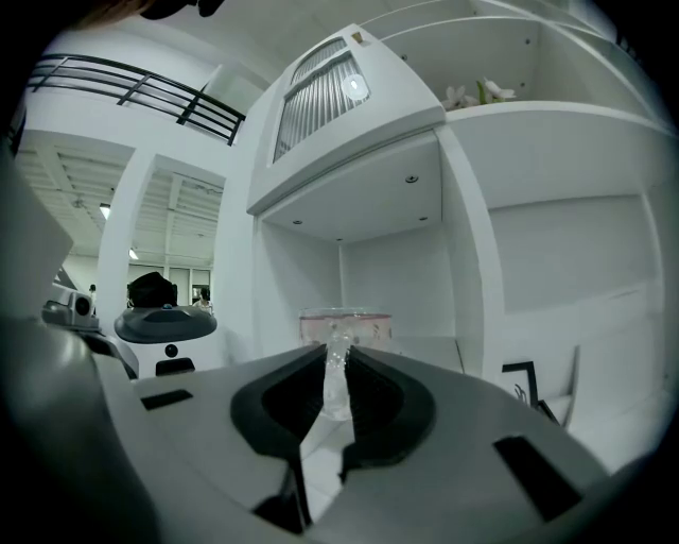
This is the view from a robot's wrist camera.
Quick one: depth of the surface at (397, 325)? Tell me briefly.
About 33.3 centimeters from the camera.
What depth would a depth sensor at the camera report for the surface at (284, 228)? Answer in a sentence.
I'd say 27.5 centimeters.
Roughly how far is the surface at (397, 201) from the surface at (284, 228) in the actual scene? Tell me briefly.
19.3 centimeters or so.
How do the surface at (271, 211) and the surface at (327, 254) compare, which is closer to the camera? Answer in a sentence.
It looks like the surface at (271, 211) is nearer.
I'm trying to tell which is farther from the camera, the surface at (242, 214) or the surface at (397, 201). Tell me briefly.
The surface at (242, 214).
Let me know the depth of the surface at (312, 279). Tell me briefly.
Maybe 32.2 centimeters.
